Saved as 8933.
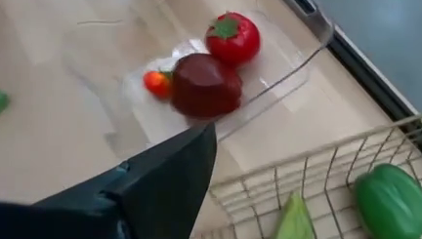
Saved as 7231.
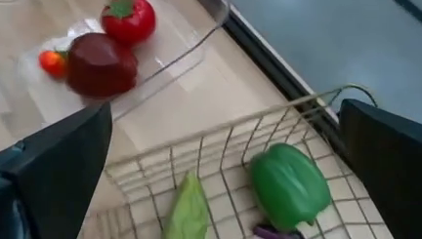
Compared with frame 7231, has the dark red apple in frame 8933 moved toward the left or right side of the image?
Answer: right
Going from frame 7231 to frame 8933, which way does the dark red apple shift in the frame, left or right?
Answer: right
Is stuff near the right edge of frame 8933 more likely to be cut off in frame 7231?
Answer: no
